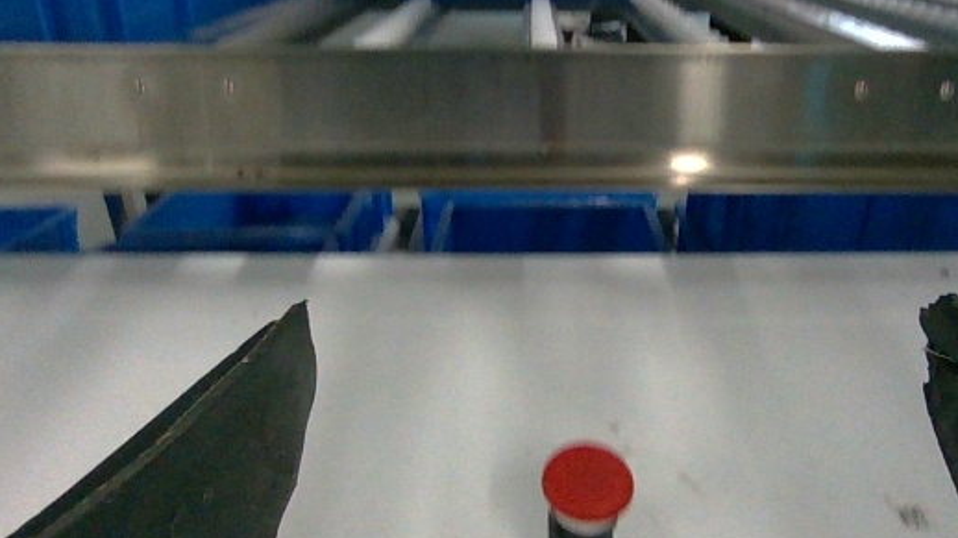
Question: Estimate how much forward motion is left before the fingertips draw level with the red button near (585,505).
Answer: About 11.3 cm

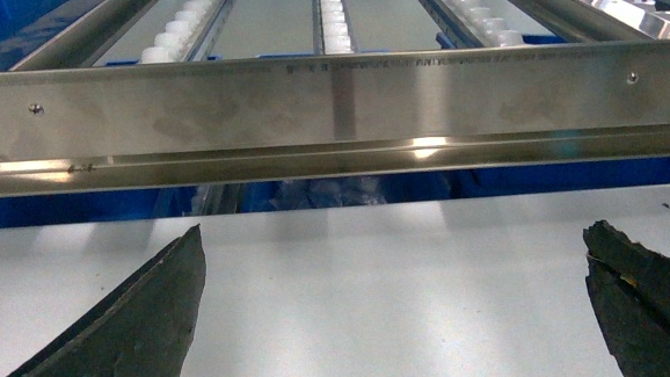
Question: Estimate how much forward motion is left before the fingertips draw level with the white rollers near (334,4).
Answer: About 44.2 cm

